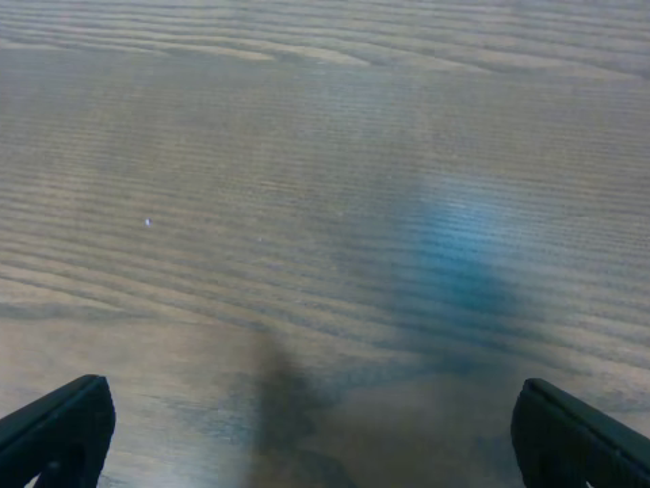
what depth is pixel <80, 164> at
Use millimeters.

It's 249 millimeters away.

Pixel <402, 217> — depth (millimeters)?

221 millimeters, roughly.

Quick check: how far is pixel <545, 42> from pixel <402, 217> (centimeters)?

About 16.3 centimeters, straight-line.

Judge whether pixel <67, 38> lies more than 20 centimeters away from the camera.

Yes.

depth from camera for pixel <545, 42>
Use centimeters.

I'd estimate 28.1 centimeters.

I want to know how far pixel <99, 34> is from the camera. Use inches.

12.2 inches.

